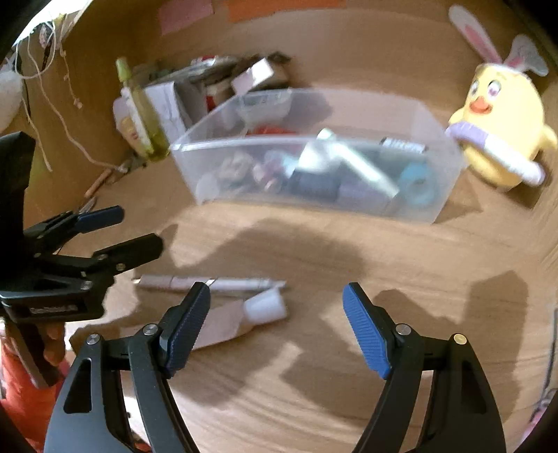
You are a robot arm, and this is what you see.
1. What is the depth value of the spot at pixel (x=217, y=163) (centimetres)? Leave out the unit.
18.4
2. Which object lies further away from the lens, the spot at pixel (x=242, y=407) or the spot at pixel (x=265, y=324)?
spot at pixel (x=265, y=324)
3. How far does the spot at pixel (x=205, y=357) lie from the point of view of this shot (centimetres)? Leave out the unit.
12.7
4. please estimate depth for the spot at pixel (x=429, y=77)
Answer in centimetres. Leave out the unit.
21.1
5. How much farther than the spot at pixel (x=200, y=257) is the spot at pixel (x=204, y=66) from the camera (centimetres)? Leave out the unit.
5.8
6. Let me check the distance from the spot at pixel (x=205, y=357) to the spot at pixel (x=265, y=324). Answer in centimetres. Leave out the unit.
5.1
